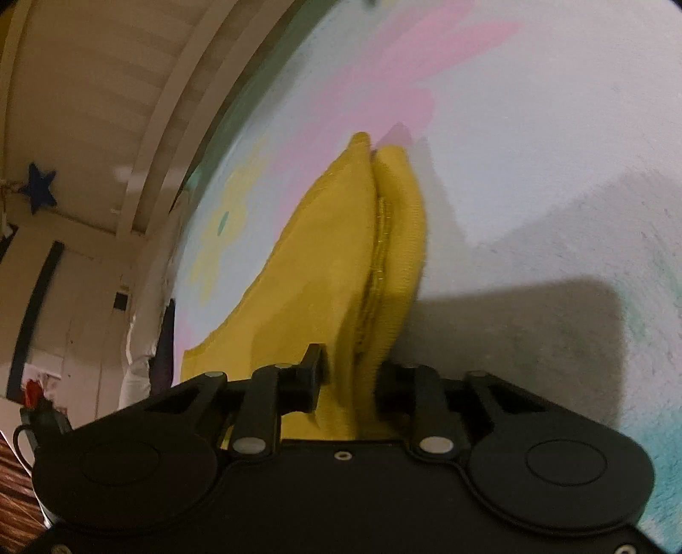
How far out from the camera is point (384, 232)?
149mm

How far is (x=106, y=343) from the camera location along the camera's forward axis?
93.5cm

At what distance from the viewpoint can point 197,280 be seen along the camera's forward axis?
1.804 feet

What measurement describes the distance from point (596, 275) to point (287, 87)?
52.7cm

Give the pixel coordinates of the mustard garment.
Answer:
(324, 273)

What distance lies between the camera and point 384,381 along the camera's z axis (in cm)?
10.0

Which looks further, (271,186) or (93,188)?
(93,188)

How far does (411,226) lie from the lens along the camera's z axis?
5.45 inches

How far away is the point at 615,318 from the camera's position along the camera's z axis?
0.228ft

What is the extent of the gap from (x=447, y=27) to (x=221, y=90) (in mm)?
880

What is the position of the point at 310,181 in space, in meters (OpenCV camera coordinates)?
(-0.031, -0.087, 0.262)

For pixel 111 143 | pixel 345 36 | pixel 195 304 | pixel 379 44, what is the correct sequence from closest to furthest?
pixel 379 44
pixel 345 36
pixel 195 304
pixel 111 143

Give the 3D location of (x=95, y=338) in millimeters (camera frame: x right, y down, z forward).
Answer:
(-938, 202, 915)

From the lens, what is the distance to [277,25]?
67.5 centimetres

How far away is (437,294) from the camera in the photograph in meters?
0.130

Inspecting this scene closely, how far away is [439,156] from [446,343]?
0.092 metres

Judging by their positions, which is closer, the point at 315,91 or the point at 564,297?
the point at 564,297

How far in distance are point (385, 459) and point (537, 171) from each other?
11.3cm
